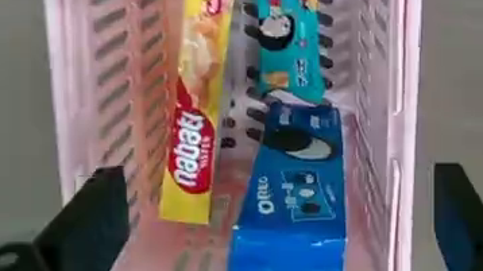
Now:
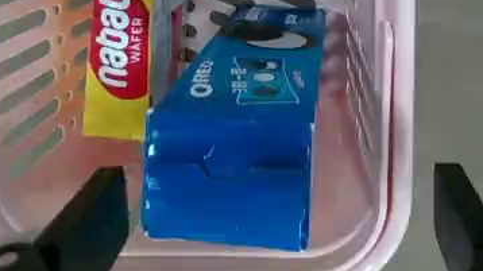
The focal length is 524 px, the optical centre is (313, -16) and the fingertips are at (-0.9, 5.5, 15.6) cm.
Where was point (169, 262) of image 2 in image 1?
out of view
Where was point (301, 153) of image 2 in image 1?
[338, 258]
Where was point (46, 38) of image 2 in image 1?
[132, 146]
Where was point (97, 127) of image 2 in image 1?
[172, 214]
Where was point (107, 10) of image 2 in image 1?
[184, 130]
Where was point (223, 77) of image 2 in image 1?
[278, 193]
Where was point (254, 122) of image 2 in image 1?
[306, 238]
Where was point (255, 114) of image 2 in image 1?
[306, 230]
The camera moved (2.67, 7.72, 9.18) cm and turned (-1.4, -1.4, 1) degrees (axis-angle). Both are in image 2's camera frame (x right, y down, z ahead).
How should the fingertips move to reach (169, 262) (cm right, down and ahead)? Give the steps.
Same point in image 1: out of view, so can't triangulate
Depth ≈ 23.3 cm
Right of the camera ≈ -6.5 cm
Down from the camera ≈ 12.5 cm
From the fingertips = (right, down, depth) - fingertips = (-6.5, 12.5, 23.3) - (-0.9, 5.5, 15.6) = (-5.6, 7.0, 7.7) cm
Between the fingers? no
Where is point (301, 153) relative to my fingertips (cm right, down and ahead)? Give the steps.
Same point in image 1: (338, 258)
Lens distortion: small
Without the rotation = (338, 258) rotated by (1.4, 1.4, -1) degrees = (355, 242)
Disparity in y = 242 - 153 = 89 px
Pixels from centre = 242 - (-16) = 258 px
Depth = (focal length * move down - pixels from centre * move ahead) / disparity = (524 * 7.72 - 258 * 9.18) / 89 = (4045.28 - 2368.44) / 89 = 1676.84 / 89 = 18.8 cm
Right of the camera = (x - centre x) * depth / focal length = (301 - 313) * 18.8 / 524 = -0.4 cm
Down from the camera = (y - centre y) * depth / focal length = (153 - (-16)) * 18.8 / 524 = 6.1 cm
From the fingertips = (right, down, depth) - fingertips = (-0.4, 6.1, 18.8) - (-0.9, 5.5, 15.6) = (0.5, 0.6, 3.2) cm
Between the fingers? no
